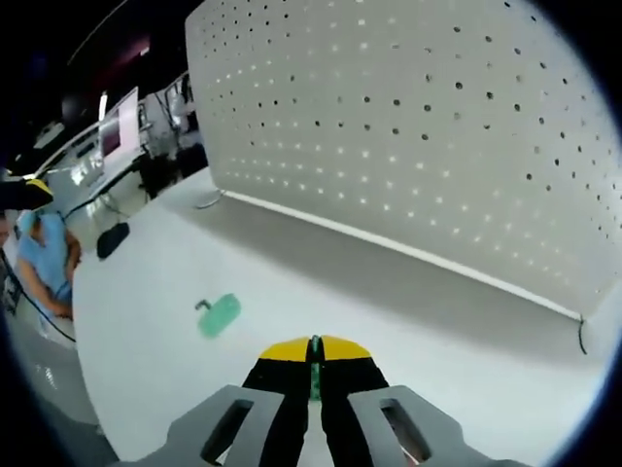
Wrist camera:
Does the perforated panel near [437, 136] fall at a range of less than 23 cm from the camera?
A: No
B: Yes
B
What's the depth of the spot at [397, 199] in this frame?
A: 18.5 cm
B: 33.5 cm
C: 10.3 cm
D: 60.6 cm
A
How far does the bench near [437, 341] lie from the point of view of this shot?
A: 3.1 cm
B: 13.5 cm
C: 6.4 cm
B
What depth does the camera see the spot at [473, 272] at?
A: 17.5 cm
B: 36.5 cm
A
What is the true 3D distance from the spot at [221, 287] to the perforated panel near [437, 136]?
A: 24.5 cm
B: 46.9 cm
A
Is the spot at [268, 238] less than 20 cm out from the lens?
A: No
B: Yes
A
Length of the straight line joining the spot at [473, 272] and the bench near [437, 341]?
A: 9.5 cm
B: 19.3 cm
A
